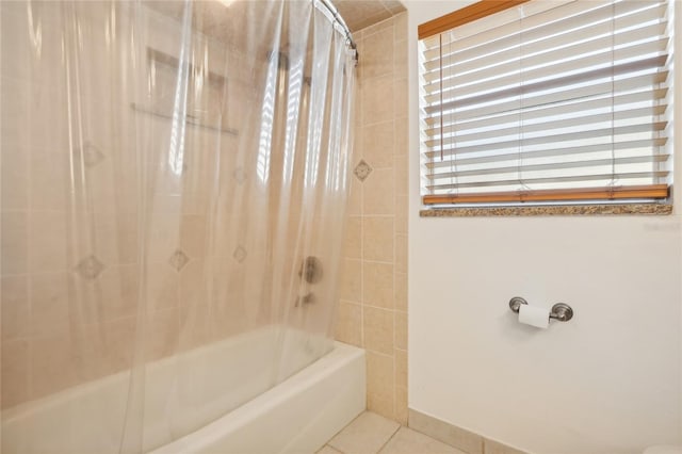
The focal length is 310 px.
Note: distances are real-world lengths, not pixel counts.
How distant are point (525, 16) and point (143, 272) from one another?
1.56 meters

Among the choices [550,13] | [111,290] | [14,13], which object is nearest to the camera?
[14,13]

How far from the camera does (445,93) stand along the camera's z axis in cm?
137

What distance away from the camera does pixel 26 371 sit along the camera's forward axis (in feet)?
2.97

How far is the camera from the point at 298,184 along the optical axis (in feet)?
4.28

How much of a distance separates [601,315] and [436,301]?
1.84 ft

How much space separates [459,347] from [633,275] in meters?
0.65

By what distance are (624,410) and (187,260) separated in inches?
59.2

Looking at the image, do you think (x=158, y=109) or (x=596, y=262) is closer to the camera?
(x=158, y=109)

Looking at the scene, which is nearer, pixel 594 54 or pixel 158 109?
pixel 158 109

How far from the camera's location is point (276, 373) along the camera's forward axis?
1.28m

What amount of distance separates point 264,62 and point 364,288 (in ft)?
3.61

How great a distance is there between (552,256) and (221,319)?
1.21m

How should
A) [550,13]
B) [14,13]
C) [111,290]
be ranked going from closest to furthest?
[14,13] → [111,290] → [550,13]

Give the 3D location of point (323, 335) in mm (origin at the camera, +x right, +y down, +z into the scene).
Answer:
(-85, 523, 1521)

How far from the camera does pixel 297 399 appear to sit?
1220 mm

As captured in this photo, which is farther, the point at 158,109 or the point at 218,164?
the point at 218,164

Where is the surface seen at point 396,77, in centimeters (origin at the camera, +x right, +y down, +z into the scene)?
(26, -71, 149)

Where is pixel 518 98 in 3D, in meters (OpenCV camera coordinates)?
(0.68, -0.49, 1.21)

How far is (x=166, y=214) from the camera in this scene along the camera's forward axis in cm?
88

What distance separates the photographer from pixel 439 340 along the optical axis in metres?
1.38

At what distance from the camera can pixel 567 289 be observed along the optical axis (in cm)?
111

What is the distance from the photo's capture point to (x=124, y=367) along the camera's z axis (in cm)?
100
